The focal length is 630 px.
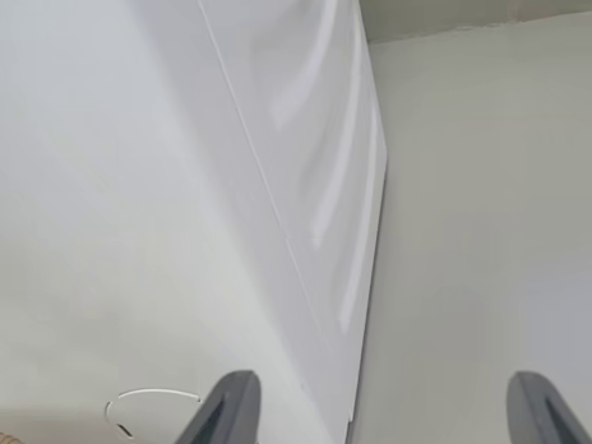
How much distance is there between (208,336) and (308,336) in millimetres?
65

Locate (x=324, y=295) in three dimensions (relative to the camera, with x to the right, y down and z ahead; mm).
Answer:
(20, 51, 433)

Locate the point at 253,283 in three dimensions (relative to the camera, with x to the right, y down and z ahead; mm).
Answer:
(-21, 32, 325)

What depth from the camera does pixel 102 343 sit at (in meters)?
0.384

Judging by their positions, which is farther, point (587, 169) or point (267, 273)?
point (587, 169)

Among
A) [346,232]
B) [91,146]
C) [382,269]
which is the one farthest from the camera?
[382,269]

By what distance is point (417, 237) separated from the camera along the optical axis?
639 mm

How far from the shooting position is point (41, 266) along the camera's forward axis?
343 millimetres

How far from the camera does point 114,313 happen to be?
0.361 metres

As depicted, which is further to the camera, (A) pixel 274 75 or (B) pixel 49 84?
(A) pixel 274 75

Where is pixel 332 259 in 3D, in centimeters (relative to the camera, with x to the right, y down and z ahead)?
(2.7, 2.8, 46.1)

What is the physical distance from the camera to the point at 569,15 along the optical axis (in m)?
0.894

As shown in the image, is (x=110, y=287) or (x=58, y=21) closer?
(x=58, y=21)

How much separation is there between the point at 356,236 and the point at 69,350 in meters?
0.252

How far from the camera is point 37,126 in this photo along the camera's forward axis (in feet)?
0.917

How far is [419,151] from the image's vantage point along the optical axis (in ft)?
2.463

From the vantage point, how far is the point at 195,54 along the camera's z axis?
0.277 meters

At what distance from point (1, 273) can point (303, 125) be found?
0.195 meters

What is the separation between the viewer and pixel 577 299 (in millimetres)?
526

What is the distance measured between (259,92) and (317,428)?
0.218 metres

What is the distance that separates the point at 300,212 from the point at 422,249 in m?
0.263

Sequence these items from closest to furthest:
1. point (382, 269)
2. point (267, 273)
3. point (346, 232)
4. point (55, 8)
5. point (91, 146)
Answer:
point (55, 8)
point (91, 146)
point (267, 273)
point (346, 232)
point (382, 269)

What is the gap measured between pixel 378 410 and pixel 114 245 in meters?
0.271
